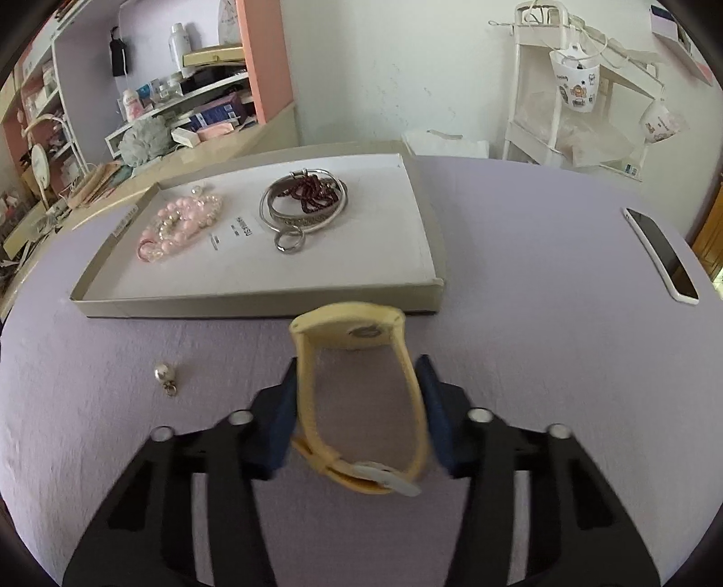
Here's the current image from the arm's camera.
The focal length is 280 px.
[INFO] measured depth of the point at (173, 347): 0.142 m
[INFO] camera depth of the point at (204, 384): 0.127 m
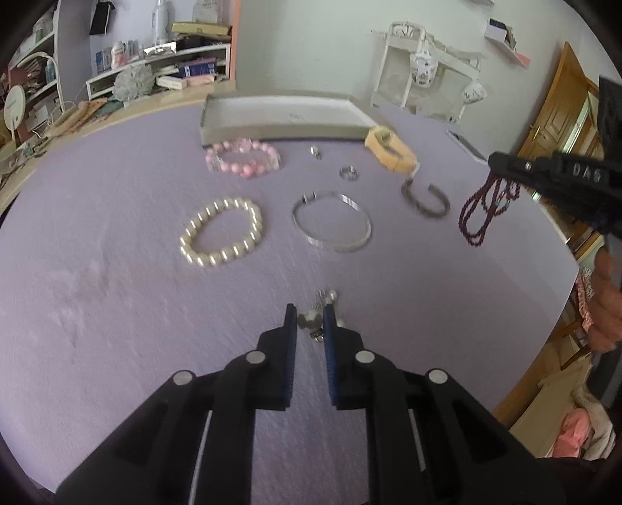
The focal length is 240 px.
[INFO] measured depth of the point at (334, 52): 0.711 m
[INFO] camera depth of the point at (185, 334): 0.134 m
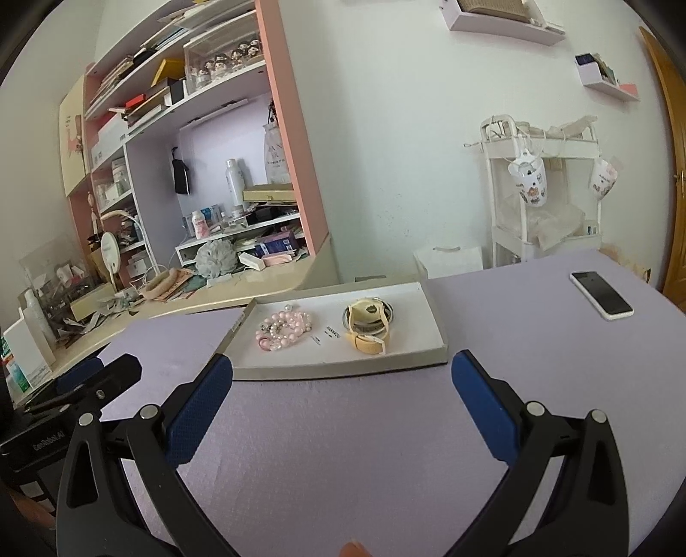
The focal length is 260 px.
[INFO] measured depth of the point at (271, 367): 0.283 m
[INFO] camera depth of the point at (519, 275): 0.388 m
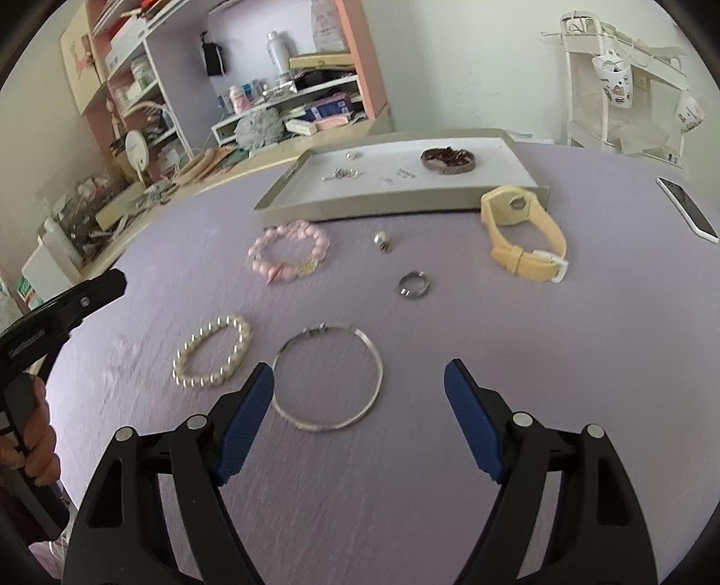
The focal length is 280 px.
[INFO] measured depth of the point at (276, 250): 0.259 m
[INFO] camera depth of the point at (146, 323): 0.241 m
